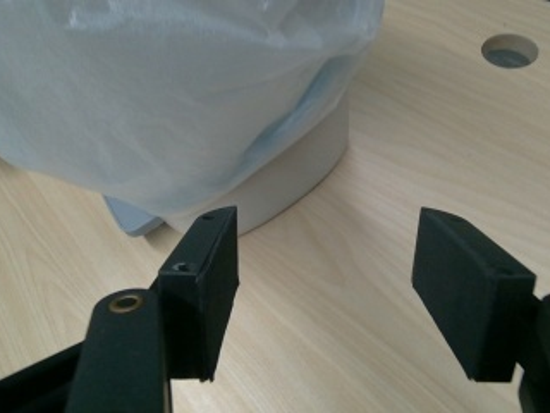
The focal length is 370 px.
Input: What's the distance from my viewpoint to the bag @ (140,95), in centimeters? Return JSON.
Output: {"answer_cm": 14.8}
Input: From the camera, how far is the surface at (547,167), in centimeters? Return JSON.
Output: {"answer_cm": 27.8}
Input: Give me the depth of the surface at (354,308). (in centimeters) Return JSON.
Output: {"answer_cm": 25.8}
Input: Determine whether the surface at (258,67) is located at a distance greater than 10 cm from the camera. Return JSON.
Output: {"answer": true}
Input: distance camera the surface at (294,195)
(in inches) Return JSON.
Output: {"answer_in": 11.8}
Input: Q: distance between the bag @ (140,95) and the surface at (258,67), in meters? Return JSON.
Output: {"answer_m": 0.048}
